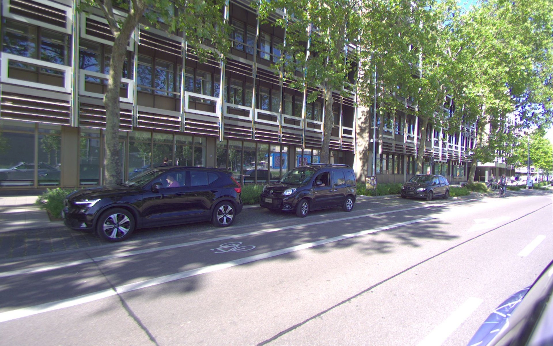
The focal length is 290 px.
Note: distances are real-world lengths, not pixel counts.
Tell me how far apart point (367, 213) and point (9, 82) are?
15.0 metres

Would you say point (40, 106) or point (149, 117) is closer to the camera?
point (40, 106)

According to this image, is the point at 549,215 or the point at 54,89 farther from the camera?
the point at 54,89

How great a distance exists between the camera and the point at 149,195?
6.56 m

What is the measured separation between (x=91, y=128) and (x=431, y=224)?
15.8 m

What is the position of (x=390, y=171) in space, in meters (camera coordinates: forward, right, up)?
(29.24, 12.00, -0.15)

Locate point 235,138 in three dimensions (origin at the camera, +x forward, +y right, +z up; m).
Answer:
(19.84, -2.59, 2.06)

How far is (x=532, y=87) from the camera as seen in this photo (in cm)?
2225

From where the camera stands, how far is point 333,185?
1076 centimetres

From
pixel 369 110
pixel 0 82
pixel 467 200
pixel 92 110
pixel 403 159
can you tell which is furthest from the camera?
pixel 403 159

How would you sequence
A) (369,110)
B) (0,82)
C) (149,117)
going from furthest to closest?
(369,110) → (149,117) → (0,82)

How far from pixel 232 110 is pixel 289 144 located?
19.3ft

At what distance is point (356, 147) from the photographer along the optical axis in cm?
2725

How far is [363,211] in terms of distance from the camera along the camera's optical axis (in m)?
11.6

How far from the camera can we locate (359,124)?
27.0m

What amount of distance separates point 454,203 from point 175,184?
1472 cm

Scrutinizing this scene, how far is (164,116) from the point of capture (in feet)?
50.9

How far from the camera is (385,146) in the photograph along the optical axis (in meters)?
25.9

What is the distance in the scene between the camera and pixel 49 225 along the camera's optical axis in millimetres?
7003

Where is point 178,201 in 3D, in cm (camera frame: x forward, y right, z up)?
(688, -227, -73)

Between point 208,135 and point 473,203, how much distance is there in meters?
16.0

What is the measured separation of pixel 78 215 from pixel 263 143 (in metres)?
17.0
